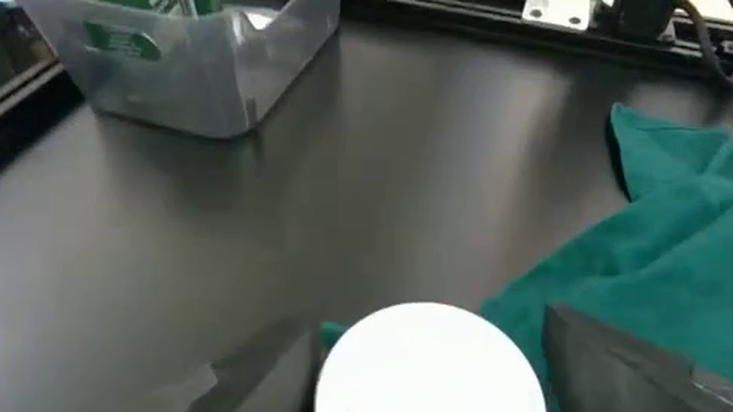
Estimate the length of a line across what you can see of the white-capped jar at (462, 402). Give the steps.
Real span ≈ 4.1 cm
Endpoints: (315, 402), (544, 402)
Apparent span = 544 - 315 = 229 px
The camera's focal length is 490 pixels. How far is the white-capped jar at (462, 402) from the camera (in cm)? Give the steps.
Distance from the camera = focal length · real span / apparent span = 490 · 4.1 / 229 = 8.8 cm
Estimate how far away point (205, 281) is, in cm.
23.4
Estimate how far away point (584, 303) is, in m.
0.199
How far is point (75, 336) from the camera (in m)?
0.213
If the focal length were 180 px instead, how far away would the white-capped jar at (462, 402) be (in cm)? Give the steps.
Distance from the camera = focal length · real span / apparent span = 180 · 4.1 / 229 = 3.2 cm
